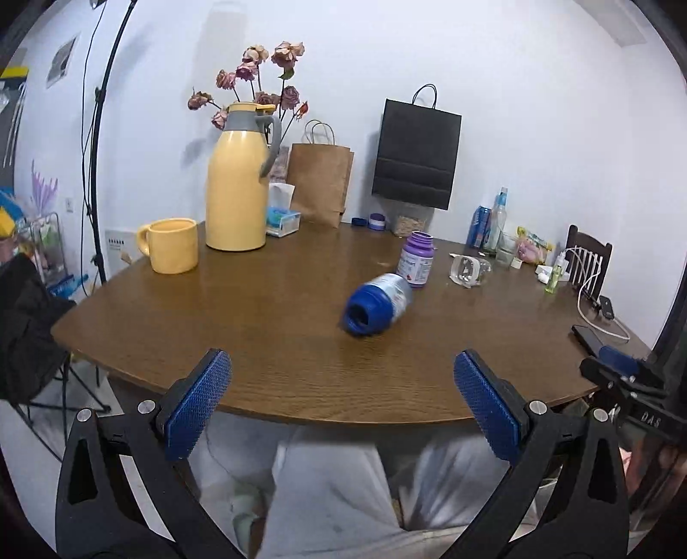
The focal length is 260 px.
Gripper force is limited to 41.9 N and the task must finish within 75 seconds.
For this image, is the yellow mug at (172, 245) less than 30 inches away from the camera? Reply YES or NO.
YES
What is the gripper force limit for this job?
The gripper force limit is 41.9 N.
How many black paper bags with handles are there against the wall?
One black bag.
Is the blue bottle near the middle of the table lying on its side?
Yes, the blue bottle is lying on its side.
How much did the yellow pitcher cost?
Can't tell from the photo.
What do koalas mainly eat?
Koalas mainly eat eucalyptus leaves.
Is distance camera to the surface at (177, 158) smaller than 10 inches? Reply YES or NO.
NO
